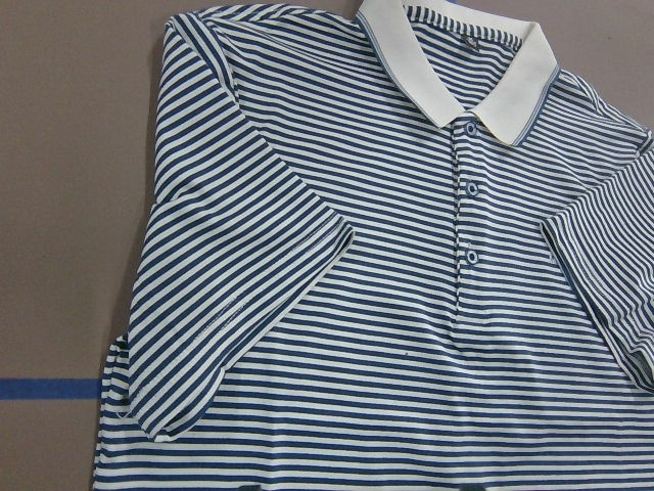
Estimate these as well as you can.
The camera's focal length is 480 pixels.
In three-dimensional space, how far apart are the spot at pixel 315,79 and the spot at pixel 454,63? 126 millimetres
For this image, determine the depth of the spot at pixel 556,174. 394 millimetres
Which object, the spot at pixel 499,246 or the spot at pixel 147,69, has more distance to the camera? The spot at pixel 499,246
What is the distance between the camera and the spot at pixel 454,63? 381 millimetres
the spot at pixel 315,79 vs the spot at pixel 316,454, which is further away The spot at pixel 315,79
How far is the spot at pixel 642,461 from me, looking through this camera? 362 millimetres
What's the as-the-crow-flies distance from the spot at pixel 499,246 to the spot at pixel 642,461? 201 millimetres
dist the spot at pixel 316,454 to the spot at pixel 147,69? 251 millimetres
